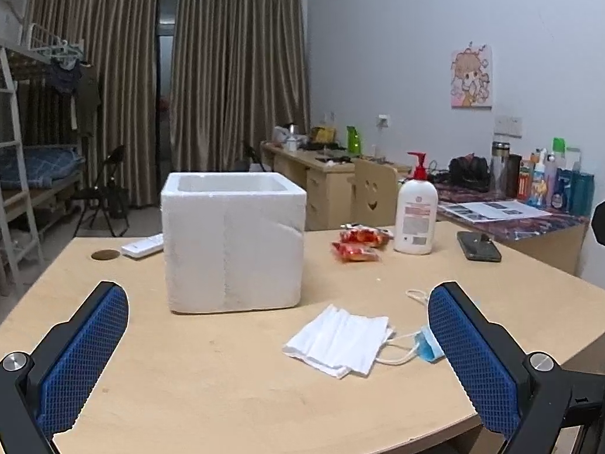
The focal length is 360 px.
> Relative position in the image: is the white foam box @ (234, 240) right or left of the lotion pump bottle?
left
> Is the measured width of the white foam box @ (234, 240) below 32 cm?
yes
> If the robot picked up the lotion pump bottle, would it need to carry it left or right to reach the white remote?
left
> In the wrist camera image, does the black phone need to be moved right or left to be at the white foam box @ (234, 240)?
left
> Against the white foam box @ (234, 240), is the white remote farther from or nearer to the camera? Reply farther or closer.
farther
